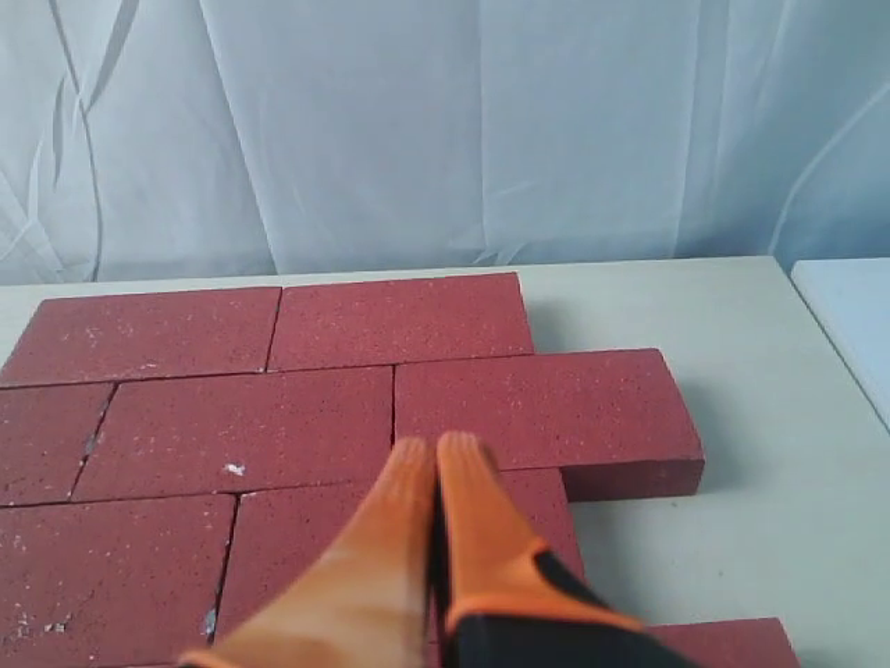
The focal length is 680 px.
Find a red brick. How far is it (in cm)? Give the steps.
Position in the image: (455, 316)
Opposite edges: (277, 329), (524, 313)
Size in pixels = sqrt((524 - 277)**2 + (329 - 313)**2) = 248 px
True size ~ 23.1 cm
Distance = focal length * true size / size in pixels = 680 * 23.1 / 248 = 63.3 cm
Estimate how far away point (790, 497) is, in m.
0.540
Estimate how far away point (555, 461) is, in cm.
51.7
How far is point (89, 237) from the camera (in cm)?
77.9
